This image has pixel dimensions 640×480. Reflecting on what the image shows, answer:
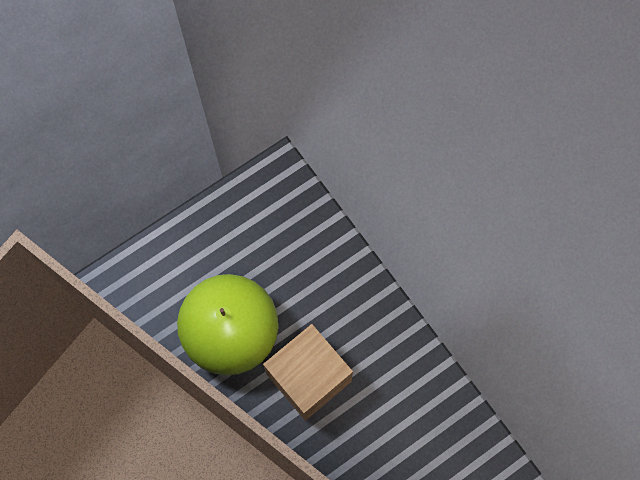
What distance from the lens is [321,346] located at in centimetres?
60.0

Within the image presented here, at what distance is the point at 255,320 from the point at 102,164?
44.2 centimetres

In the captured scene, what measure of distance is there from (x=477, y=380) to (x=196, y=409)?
711 mm

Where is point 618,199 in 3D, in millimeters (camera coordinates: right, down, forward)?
(404, -55, 1346)

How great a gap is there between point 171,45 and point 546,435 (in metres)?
0.702

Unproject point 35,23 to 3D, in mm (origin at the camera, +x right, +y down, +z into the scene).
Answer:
(-207, -158, 726)

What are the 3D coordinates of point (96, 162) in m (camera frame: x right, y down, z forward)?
(-0.217, -0.075, 0.966)

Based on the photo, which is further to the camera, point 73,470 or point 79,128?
point 79,128

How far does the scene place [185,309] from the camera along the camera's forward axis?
598 millimetres

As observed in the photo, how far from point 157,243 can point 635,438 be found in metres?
0.816

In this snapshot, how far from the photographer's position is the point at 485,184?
135.3 cm

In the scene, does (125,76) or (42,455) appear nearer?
(42,455)

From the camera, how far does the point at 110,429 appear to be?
24.45 inches

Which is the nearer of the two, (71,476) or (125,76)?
(71,476)

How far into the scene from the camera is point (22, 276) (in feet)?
1.682

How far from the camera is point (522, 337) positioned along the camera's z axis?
1.291m

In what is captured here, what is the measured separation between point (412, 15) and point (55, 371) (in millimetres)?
945

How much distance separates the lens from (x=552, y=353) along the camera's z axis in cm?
128.4

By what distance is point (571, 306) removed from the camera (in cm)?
130.2

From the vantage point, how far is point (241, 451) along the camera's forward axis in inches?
24.27

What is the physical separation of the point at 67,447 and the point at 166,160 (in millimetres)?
492
